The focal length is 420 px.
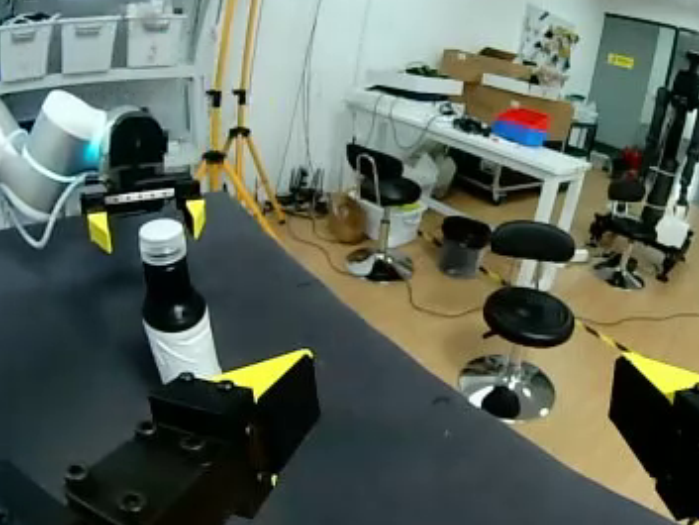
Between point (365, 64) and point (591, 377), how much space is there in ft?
7.624

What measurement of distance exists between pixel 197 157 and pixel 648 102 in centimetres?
478.3

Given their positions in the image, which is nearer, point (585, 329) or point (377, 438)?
point (377, 438)

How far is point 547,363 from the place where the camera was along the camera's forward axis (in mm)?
1583

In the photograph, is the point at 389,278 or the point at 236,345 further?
the point at 389,278

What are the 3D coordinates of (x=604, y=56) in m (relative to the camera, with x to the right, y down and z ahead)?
(3.030, -2.565, 3.979)

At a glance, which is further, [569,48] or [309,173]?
[569,48]

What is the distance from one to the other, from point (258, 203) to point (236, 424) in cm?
265.0

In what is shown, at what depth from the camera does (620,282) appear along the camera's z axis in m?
2.141

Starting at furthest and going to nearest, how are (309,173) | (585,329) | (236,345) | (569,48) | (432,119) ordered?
(569,48) → (309,173) → (432,119) → (585,329) → (236,345)

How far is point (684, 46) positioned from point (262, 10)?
453.0cm

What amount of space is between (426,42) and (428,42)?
0.018 m

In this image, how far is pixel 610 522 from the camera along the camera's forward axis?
27.2cm

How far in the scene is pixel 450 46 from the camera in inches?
113.41

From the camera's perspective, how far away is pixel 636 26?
3.502 m

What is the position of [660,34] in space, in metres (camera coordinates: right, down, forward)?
(3.449, -2.666, 3.296)

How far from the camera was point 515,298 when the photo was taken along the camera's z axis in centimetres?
132.6

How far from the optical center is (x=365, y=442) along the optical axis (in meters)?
0.385

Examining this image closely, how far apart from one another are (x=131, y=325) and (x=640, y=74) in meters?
5.365

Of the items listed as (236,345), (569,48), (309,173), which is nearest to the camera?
(236,345)

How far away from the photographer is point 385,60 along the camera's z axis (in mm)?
2662

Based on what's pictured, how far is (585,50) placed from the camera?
3864mm

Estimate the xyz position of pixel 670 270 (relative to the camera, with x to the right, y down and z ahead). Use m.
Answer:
(2.190, 0.107, 2.276)
